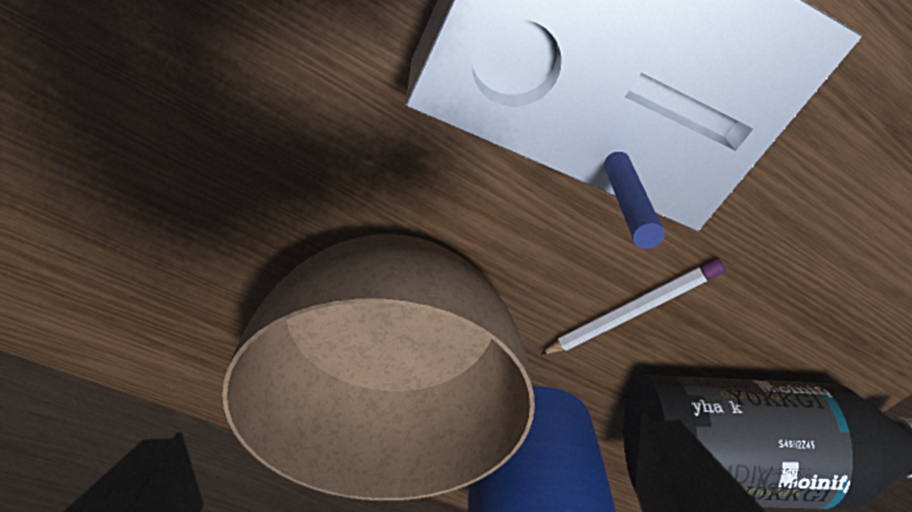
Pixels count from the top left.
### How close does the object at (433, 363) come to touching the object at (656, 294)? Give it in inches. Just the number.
1.1

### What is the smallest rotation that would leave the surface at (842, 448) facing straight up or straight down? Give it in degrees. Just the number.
50

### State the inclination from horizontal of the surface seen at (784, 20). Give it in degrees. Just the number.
0

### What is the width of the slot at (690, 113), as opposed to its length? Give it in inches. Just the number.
0.4

